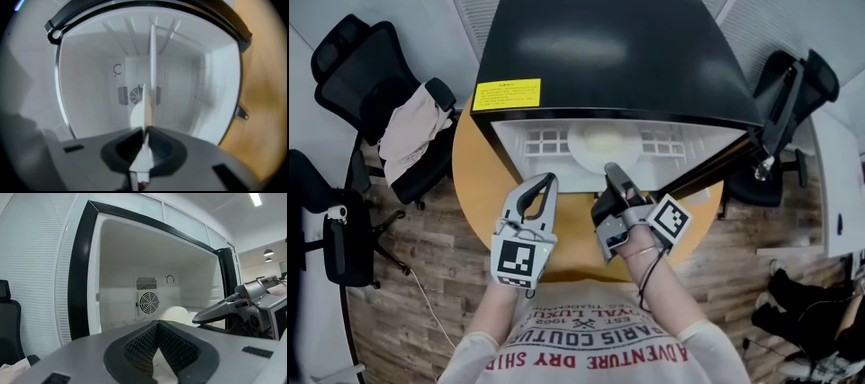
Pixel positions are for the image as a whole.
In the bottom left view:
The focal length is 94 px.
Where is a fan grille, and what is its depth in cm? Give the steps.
Pixel: (148, 302)
Edges: (142, 310), (156, 295)
Span in the image = sqrt((156 - 142)**2 + (310 - 295)**2) = 21 px
True span ~ 7.6 cm
Depth = focal length * true span / span in the image = 94 * 7.6 / 21 = 34.0 cm
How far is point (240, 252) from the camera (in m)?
2.643
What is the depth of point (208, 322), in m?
0.141
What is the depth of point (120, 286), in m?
0.292
